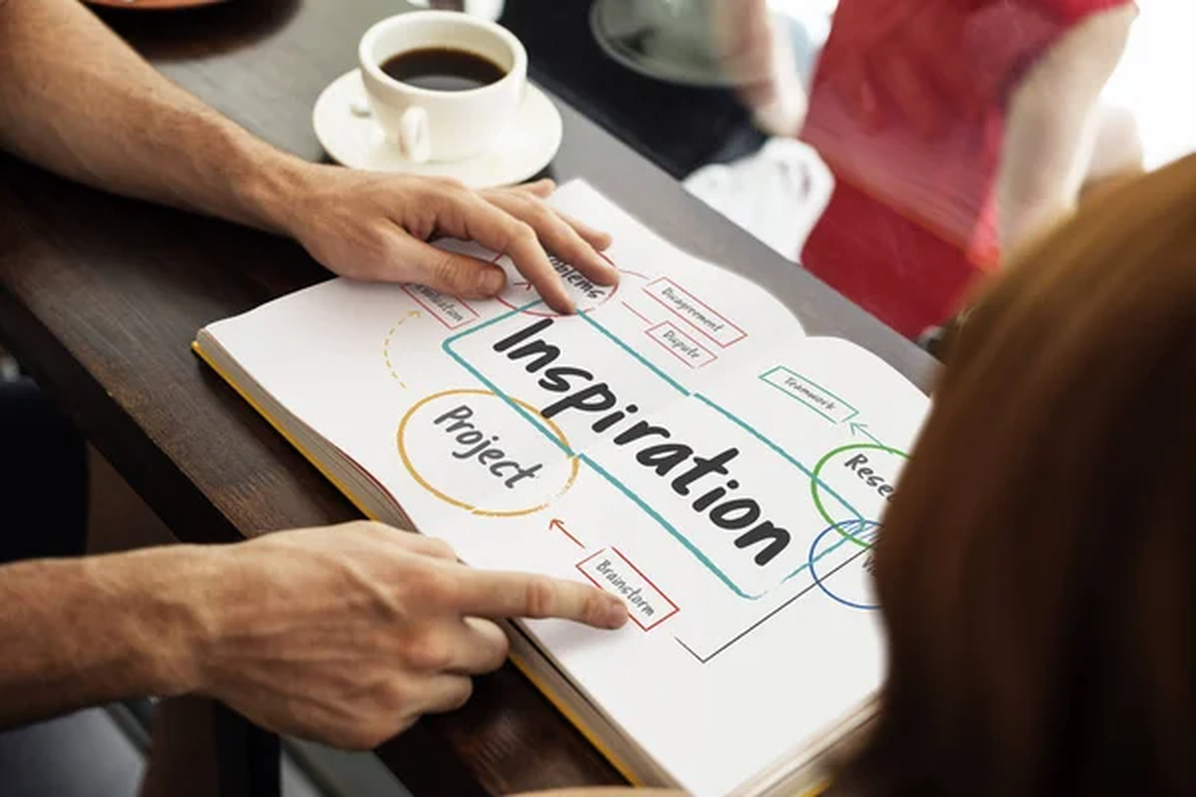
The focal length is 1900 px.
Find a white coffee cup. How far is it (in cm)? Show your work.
Location: (433, 108)
Endpoints: (359, 60), (519, 104)
Size in pixels = √((519 − 359)² + (104 − 60)²) = 166 px
Physical size ≈ 9.4 cm
Distance = focal length × physical size ÷ size in pixels = 1900 × 9.4 ÷ 166 = 107.6 cm
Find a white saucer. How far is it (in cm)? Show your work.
Location: (473, 172)
Endpoints: (311, 122), (559, 148)
Size in pixels = √((559 − 311)² + (148 − 122)²) = 249 px
Physical size ≈ 14.4 cm
Distance = focal length × physical size ÷ size in pixels = 1900 × 14.4 ÷ 249 = 109.9 cm
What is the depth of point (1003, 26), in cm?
133.1
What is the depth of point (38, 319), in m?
0.97
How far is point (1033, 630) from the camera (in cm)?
60.8
